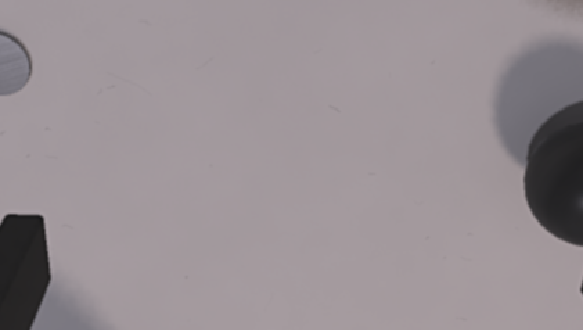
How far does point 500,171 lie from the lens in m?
0.270

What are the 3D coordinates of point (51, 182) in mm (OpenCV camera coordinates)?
(-84, 6, 266)

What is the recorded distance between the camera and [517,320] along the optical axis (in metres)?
0.306

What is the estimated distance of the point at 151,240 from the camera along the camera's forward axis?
0.919 feet

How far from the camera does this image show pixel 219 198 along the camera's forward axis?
272 millimetres

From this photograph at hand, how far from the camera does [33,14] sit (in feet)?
0.767

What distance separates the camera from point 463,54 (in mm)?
246

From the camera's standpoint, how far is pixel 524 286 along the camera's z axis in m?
0.297

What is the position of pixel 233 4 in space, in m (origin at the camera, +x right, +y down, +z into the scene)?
(-0.018, -0.050, 0.235)

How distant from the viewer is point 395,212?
0.909 ft

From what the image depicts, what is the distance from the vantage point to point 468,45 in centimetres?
24.5
